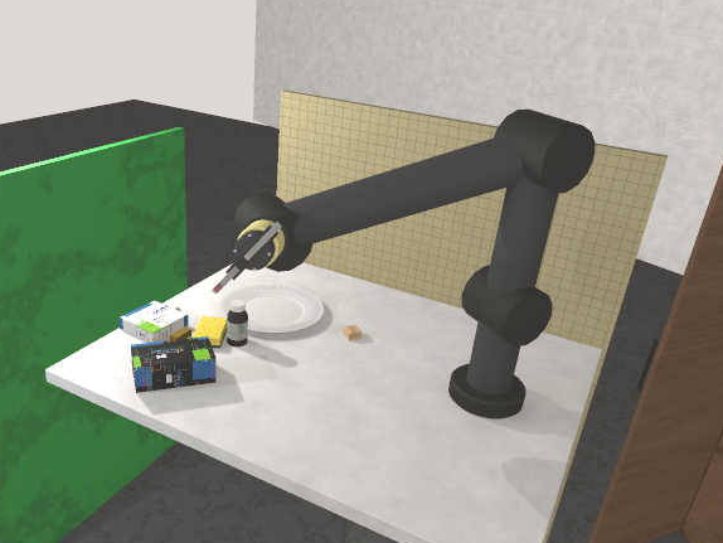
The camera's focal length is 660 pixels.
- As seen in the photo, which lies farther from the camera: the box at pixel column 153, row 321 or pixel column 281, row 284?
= pixel column 281, row 284
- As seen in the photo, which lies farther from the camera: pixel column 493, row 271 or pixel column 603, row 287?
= pixel column 603, row 287
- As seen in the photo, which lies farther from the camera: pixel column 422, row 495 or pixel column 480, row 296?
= pixel column 480, row 296
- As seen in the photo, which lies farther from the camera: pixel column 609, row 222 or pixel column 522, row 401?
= pixel column 609, row 222
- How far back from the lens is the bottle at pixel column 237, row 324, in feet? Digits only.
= 4.3
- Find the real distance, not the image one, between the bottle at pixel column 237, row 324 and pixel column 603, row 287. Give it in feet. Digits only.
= 2.7
